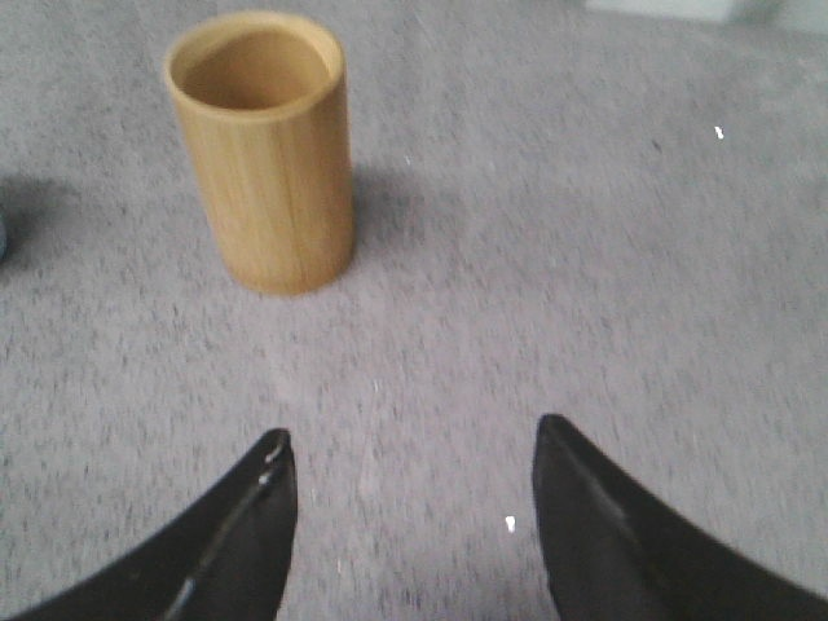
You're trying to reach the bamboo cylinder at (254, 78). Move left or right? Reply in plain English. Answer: Relative to the gripper, the bamboo cylinder at (254, 78) is on the left.
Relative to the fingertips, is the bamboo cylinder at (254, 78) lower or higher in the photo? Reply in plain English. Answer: In the photo, the bamboo cylinder at (254, 78) appears higher than the fingertips.
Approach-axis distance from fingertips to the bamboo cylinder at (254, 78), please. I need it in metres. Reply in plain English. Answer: Moving straight along its axis, the tool tip reaches the level of the bamboo cylinder at (254, 78) after 0.238 metres.
